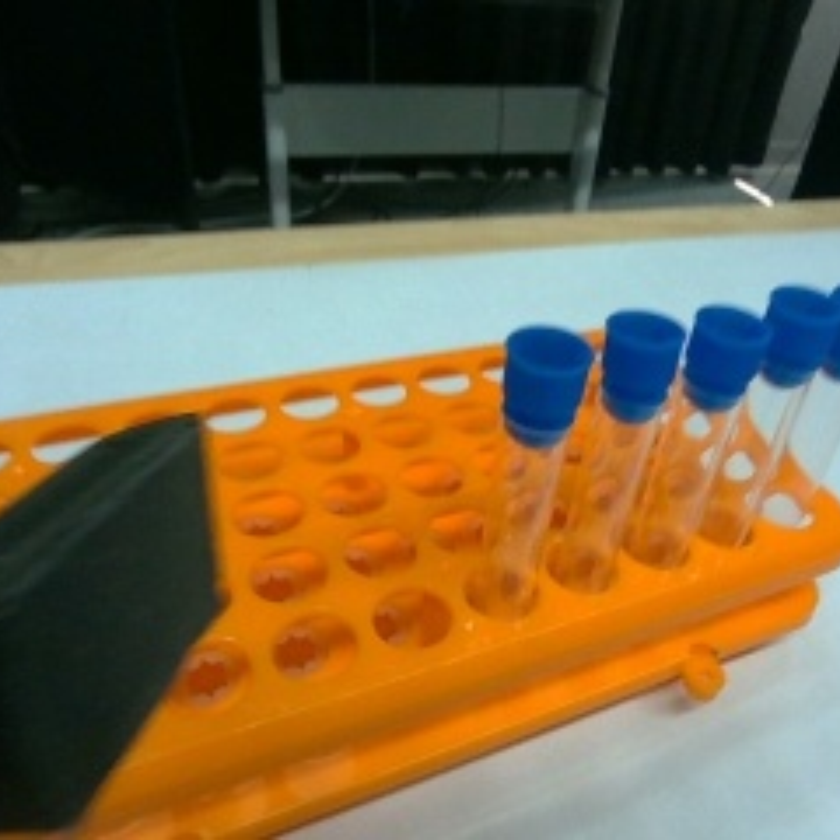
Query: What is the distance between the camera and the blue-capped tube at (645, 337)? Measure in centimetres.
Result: Approximately 15.5 centimetres
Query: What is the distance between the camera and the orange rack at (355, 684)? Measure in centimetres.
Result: Approximately 15.8 centimetres
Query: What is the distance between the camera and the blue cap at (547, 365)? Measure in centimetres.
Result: Approximately 15.2 centimetres
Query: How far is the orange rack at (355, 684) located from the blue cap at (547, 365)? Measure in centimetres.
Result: Approximately 7.7 centimetres
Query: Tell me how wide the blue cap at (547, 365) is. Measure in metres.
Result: Approximately 0.015 metres
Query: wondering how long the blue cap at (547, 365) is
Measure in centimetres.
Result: Approximately 2.3 centimetres
